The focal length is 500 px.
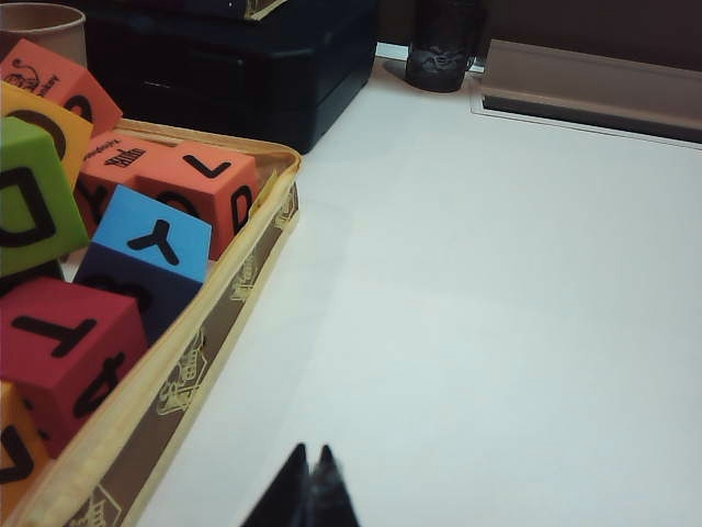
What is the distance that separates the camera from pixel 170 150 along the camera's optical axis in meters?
0.317

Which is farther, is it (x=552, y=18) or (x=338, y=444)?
(x=552, y=18)

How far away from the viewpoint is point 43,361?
0.183 m

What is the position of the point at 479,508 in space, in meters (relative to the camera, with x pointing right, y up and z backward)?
(0.050, -0.103, -0.211)

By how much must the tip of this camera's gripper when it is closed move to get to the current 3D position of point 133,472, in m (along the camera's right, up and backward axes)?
(-0.076, -0.040, -0.093)

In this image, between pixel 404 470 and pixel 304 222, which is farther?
pixel 304 222

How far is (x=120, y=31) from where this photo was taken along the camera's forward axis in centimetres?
39.6

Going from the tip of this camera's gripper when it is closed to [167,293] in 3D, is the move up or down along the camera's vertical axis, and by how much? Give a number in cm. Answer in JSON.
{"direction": "up", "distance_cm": 2.5}

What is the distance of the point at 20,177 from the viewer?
19.5 cm

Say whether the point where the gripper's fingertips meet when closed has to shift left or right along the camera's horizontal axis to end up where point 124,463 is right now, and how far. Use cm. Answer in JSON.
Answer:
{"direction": "left", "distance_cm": 7.6}

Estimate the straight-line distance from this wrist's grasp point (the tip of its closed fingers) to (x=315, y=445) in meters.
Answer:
0.139

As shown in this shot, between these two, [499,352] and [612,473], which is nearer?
[612,473]

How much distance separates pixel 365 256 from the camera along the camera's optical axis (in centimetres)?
34.0

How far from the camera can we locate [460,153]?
1.596 feet

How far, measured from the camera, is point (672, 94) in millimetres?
623

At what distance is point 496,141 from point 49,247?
42.8cm

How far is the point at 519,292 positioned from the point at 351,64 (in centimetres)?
31.2

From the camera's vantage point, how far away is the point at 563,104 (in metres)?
0.629

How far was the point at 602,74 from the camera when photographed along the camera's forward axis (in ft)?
2.042

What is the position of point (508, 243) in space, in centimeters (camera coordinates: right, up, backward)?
(11.0, 1.6, -37.1)

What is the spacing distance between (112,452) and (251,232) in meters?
0.133

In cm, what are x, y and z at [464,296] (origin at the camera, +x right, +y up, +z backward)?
(6.6, -2.1, -31.7)

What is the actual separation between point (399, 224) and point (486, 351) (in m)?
0.130

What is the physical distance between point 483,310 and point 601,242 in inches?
5.55

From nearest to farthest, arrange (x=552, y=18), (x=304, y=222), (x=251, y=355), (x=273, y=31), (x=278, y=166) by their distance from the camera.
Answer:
1. (x=251, y=355)
2. (x=278, y=166)
3. (x=304, y=222)
4. (x=273, y=31)
5. (x=552, y=18)

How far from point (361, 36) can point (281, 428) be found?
433 mm

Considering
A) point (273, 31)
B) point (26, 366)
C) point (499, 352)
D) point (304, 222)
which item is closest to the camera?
point (26, 366)
